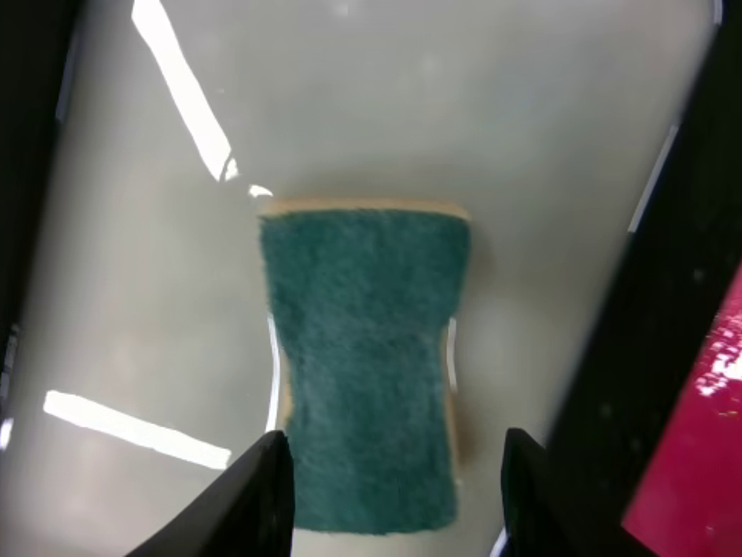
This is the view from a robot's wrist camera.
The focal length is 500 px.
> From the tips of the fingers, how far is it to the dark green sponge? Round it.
5 centimetres, roughly.
